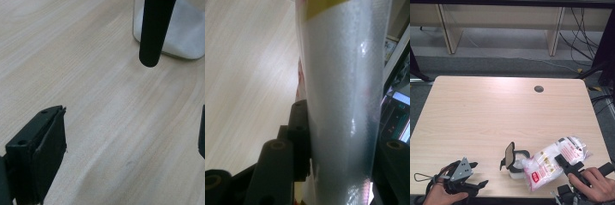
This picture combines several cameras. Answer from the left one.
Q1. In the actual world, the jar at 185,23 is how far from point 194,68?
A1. About 4.3 cm, straight-line.

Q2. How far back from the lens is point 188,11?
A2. About 14.0 cm.

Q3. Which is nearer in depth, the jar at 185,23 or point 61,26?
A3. That's the jar at 185,23.

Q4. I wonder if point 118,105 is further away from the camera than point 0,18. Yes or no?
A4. No.

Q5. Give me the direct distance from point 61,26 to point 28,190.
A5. 19.0 cm or so.

